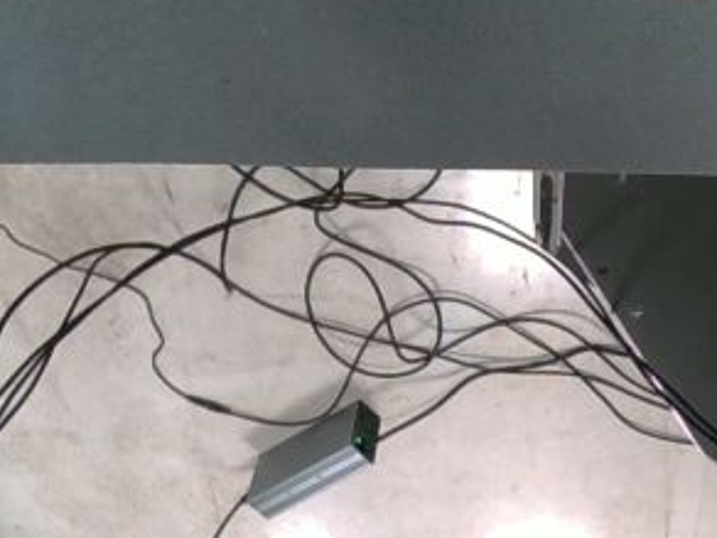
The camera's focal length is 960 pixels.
| the small grey box camera depth (cm) | 139 |
| the surface at (x=487, y=273) camera range (cm) | 130 |
| the surface at (x=28, y=318) depth from viewpoint (cm) | 143 |
